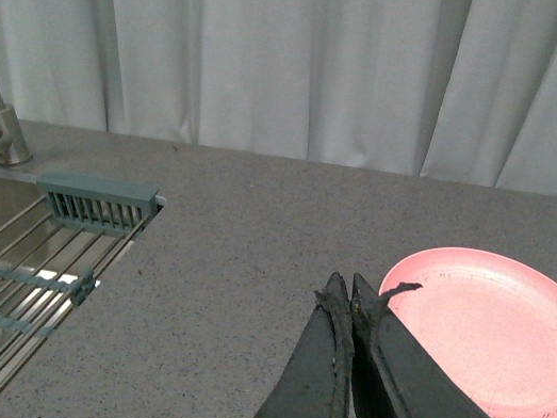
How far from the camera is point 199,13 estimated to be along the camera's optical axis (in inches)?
26.79

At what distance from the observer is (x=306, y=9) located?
624mm

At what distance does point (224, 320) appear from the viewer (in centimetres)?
45.6

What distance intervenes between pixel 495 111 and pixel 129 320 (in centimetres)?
59.0

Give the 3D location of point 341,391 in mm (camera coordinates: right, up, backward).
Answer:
(10, -28, -64)

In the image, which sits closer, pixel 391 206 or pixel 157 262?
pixel 157 262

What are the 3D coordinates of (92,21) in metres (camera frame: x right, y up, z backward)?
(-0.324, 0.326, -0.754)

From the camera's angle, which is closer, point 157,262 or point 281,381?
point 281,381

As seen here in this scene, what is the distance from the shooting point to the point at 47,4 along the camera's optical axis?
28.76 inches

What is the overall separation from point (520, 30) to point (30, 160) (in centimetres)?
80.5

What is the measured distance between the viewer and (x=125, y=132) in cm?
86.3

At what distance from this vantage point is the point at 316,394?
6.4 centimetres

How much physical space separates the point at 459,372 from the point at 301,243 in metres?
0.25

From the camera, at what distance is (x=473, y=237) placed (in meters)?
0.58

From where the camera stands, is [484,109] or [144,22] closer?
[484,109]

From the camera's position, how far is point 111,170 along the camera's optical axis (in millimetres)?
732

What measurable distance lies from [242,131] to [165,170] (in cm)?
15.2

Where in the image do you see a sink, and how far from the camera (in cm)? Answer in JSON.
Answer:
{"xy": [4, 267], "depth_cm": 61.0}
